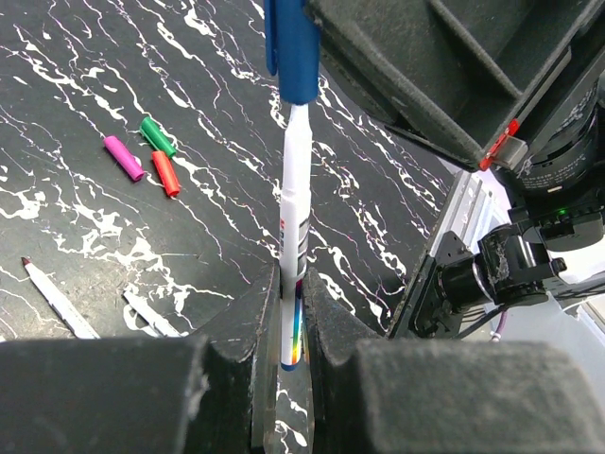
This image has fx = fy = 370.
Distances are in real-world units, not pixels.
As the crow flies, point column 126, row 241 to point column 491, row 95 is 27.2 centimetres.
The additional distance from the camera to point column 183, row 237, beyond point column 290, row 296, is 18.7 centimetres.
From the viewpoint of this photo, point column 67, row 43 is 34.1 centimetres away.
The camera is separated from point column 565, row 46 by 11.7 centimetres.
